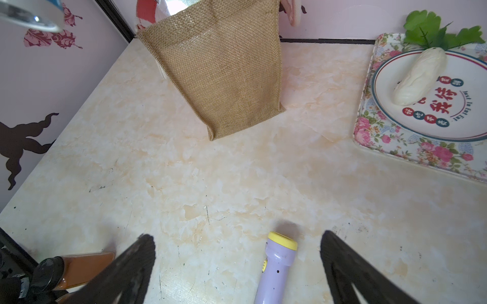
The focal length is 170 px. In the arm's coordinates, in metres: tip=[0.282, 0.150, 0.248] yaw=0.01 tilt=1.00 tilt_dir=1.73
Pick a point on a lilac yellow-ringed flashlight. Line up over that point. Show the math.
Lilac yellow-ringed flashlight: pixel (276, 263)
Where the gripper would land: (267, 247)
Gap right in the image ≈ 0.012 m
Gap up in the image ≈ -0.018 m
Image right, in the arm's axes = (cos(yaw), sin(yaw)) = (cos(0.01), sin(0.01)) = (1.000, 0.010)
Image up, in the arm's axes = (-sin(yaw), cos(yaw)) = (-0.010, 1.000)
Move = gap right * image right + gap up * image up = 0.012 * (1.000, 0.010) + (-0.018) * (-0.010, 1.000) = (0.012, -0.018) m
Target = tip + move = (0.282, 0.150) + (0.012, -0.018) = (0.294, 0.132) m
Length of the move = sqrt(0.012^2 + (-0.018)^2) = 0.022 m
Lined up already (within 0.02 m)? 0.022 >= 0.02, so no
